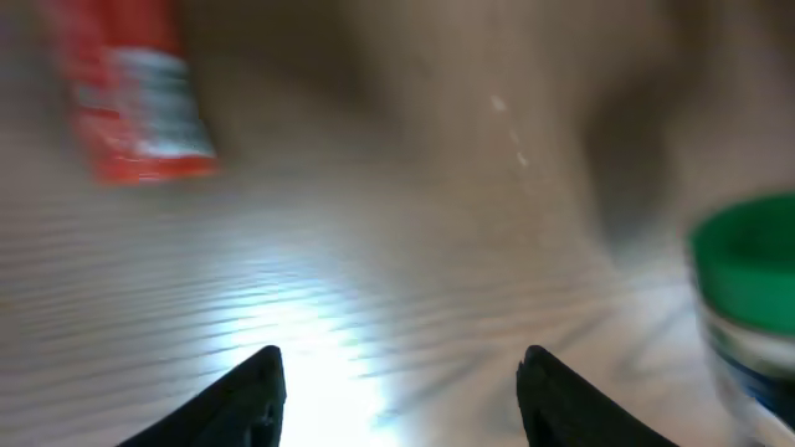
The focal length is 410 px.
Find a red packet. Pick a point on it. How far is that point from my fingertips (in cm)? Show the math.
Where the fingertips would meet: pixel (396, 366), depth ≈ 9.5 cm
Red packet: pixel (122, 63), depth ≈ 12.3 cm
Ahead = object depth − fingertip depth = 12.3 − 9.5 = 2.8 cm
Right of the fingertips ≈ -8.5 cm
Down from the fingertips ≈ -8.3 cm
Total distance = √(ahead² + right² + down²) = √(2.8² + (-8.5)² + (-8.3)²) = 12.2 cm
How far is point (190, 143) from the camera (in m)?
0.140
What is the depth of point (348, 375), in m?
0.188
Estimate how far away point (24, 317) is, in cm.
13.8
